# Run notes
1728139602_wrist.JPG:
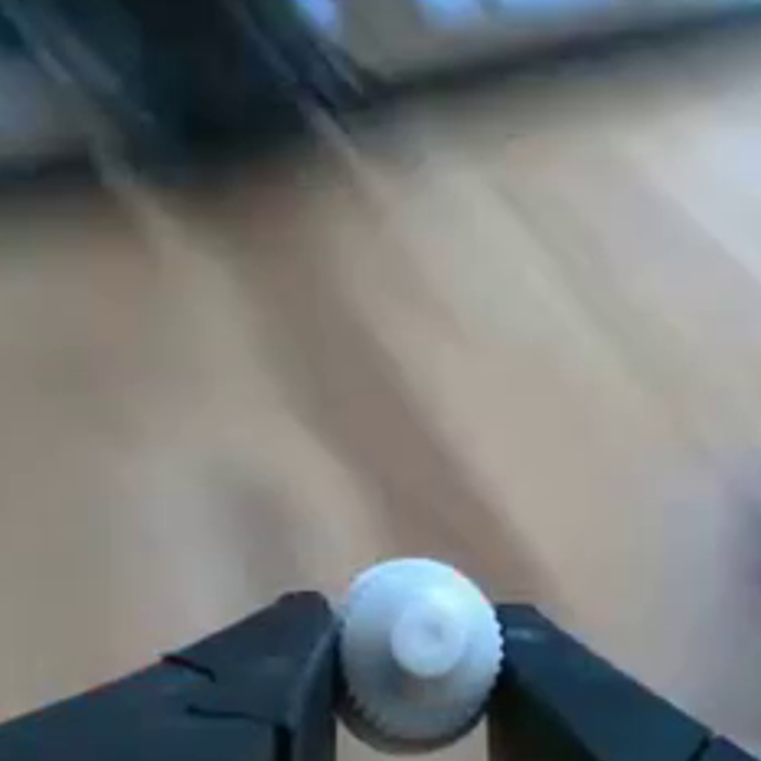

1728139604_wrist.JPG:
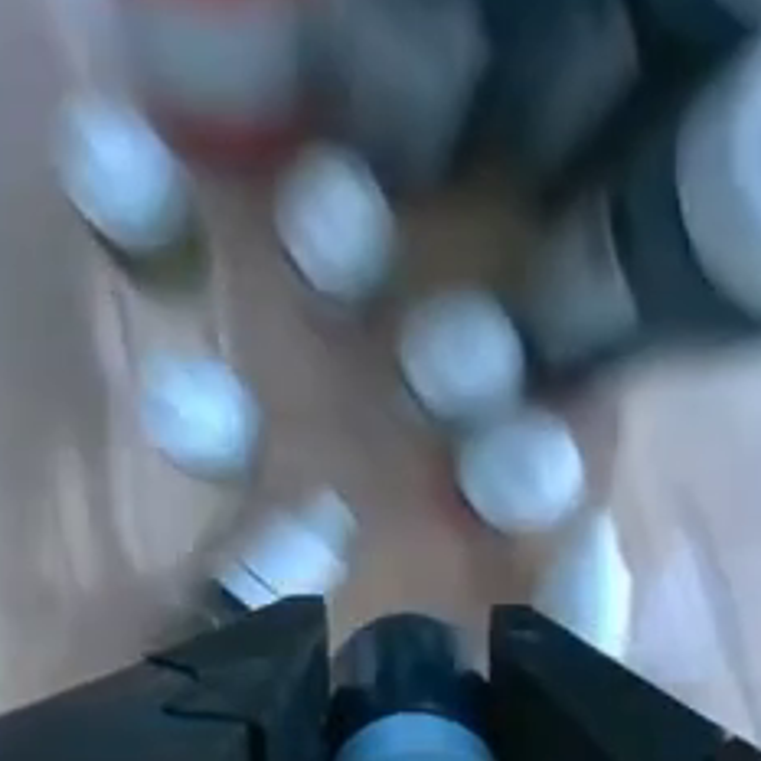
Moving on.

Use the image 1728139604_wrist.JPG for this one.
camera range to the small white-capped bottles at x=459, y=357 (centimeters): 16
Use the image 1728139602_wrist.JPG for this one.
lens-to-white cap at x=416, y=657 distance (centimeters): 9
